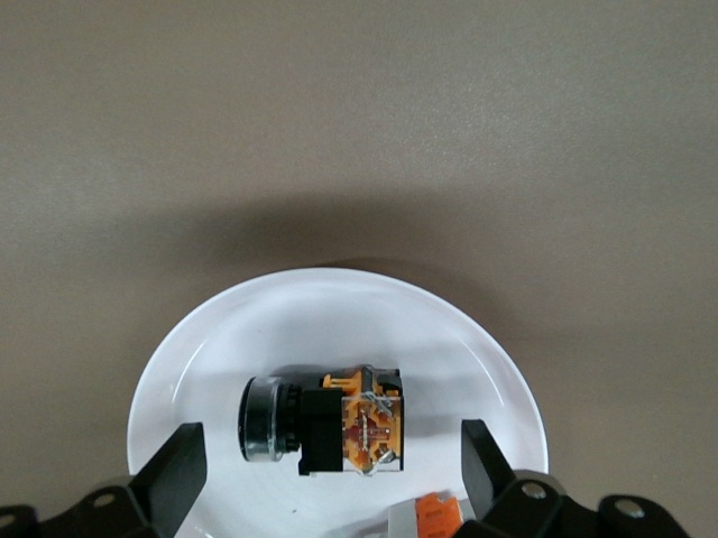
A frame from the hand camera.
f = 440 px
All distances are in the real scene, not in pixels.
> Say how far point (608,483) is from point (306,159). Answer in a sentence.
The 3D distance between point (608,483) and point (306,159) comes to 8.1 inches.
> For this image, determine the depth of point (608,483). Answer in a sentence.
The depth of point (608,483) is 8.0 inches.
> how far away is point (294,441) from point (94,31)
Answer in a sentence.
Going straight from point (94,31) to point (294,441) covers 7.4 inches.
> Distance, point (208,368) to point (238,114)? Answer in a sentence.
The direct distance between point (208,368) and point (238,114) works out to 4.5 inches.
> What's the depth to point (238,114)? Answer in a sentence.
Seen from the camera, point (238,114) lies at a depth of 7.1 inches.
